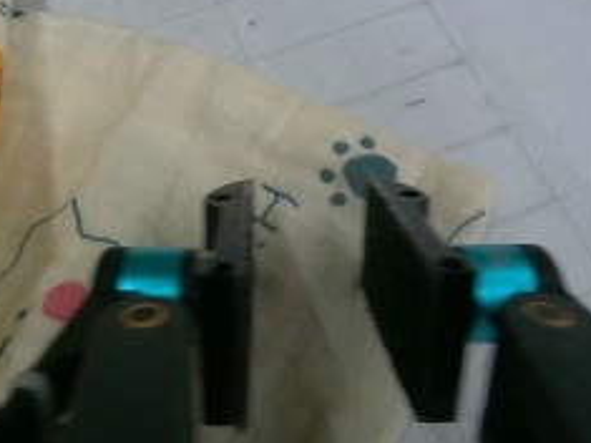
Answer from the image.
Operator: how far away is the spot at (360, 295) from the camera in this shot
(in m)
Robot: 0.096 m
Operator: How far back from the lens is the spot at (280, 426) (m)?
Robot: 0.099 m
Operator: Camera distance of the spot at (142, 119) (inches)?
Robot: 4.2 in
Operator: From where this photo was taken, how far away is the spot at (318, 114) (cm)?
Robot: 11.6 cm
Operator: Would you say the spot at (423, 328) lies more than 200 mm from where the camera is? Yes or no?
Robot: no
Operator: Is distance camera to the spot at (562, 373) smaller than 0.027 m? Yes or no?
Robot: no
